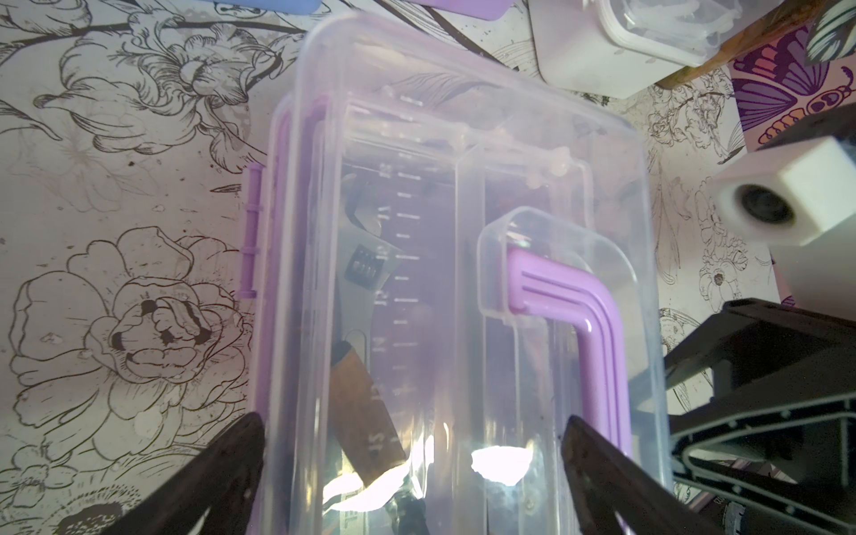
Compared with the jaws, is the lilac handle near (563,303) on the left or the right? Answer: right
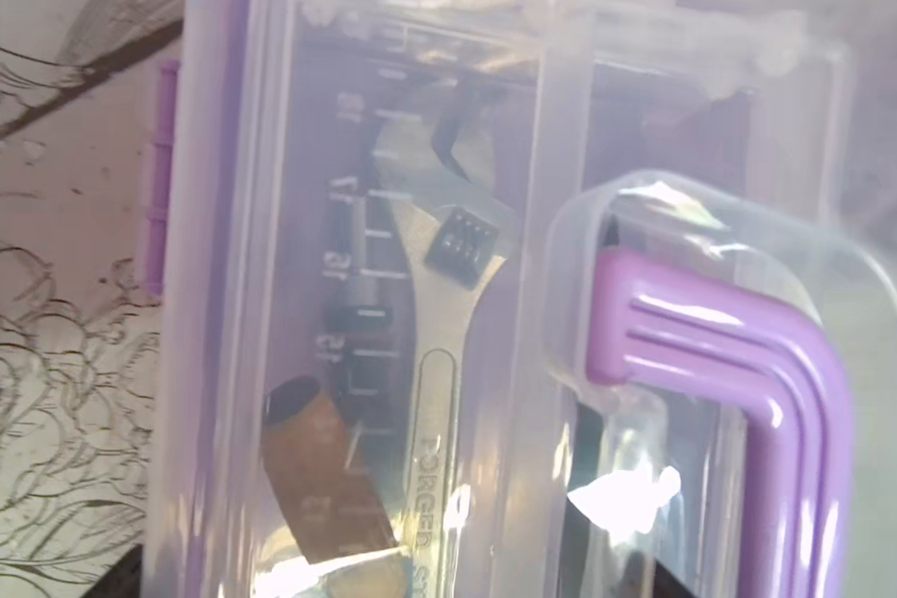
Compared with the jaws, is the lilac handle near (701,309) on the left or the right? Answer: right
